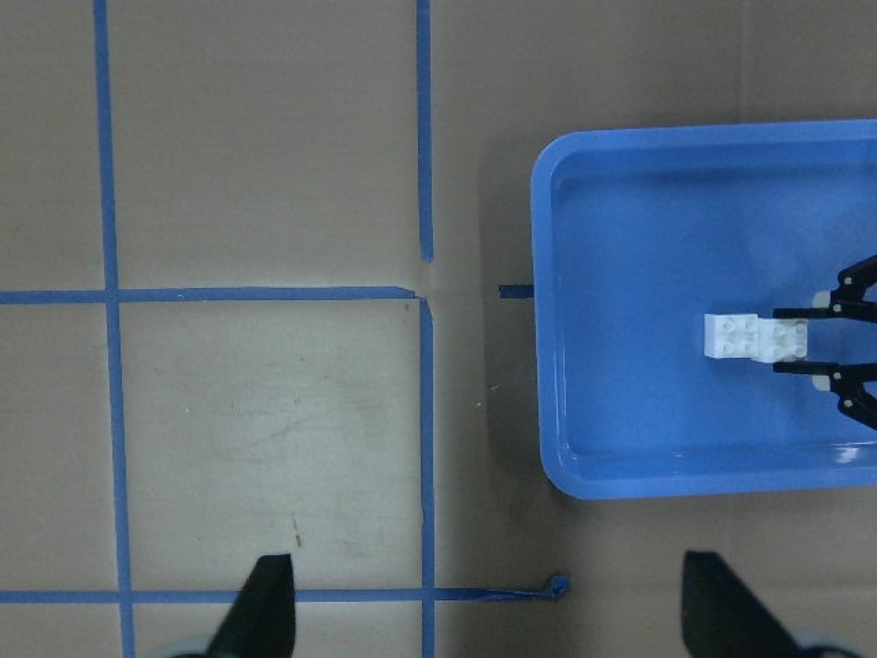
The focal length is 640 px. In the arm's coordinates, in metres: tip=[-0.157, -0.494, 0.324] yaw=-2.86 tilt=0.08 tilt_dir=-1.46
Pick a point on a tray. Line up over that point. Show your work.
Tray: at (665, 226)
Going straight down, the gripper lands at: (455, 391)
Gap right in the image ≈ 0.162 m
Gap up in the image ≈ 0.124 m
Image right, in the arm's axes = (cos(yaw), sin(yaw)) = (cos(-2.86), sin(-2.86)) = (-0.961, -0.278)
Image up, in the arm's axes = (-sin(yaw), cos(yaw)) = (0.278, -0.961)
Move = gap right × image right + gap up × image up = 0.162 × (-0.961, -0.278) + 0.124 × (0.278, -0.961) = (-0.121, -0.164) m
New position = tip + move = (-0.157, -0.494) + (-0.121, -0.164) = (-0.278, -0.658) m
Distance to move = √((-0.121)² + (-0.164)²) = 0.204 m
Lined up before moving (within 0.02 m)? 0.204 ≥ 0.02, so no
